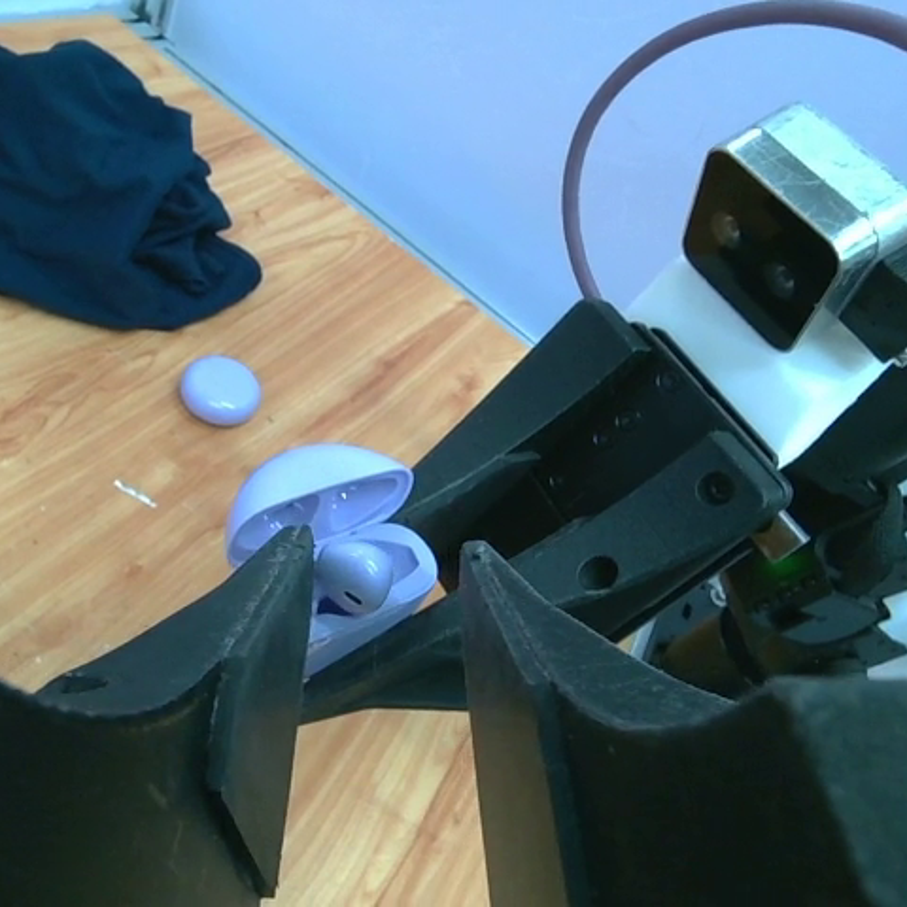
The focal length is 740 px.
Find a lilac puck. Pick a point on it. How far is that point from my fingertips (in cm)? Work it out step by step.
Where the fingertips would meet: pixel (382, 552), depth ≈ 14.9 cm
Lilac puck: pixel (220, 388), depth ≈ 45.2 cm
Ahead = object depth − fingertip depth = 45.2 − 14.9 = 30.3 cm
Right of the fingertips ≈ -10.1 cm
Down from the fingertips ≈ -6.2 cm
Straight-line distance = √(ahead² + right² + down²) = √(30.3² + (-10.1)² + (-6.2)²) = 32.5 cm
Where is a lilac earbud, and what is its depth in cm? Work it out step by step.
Position in the image: (356, 571)
Edge pixels: (354, 541), (354, 615)
Apparent size = 615 − 541 = 74 px
Real size ≈ 1.6 cm
Depth = focal length × real size ÷ apparent size = 740 × 1.6 ÷ 74 = 16.0 cm
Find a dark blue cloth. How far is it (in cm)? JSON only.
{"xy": [65, 197], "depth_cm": 43.2}
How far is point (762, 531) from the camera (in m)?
0.176
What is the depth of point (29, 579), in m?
0.353
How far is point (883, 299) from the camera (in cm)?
15.8
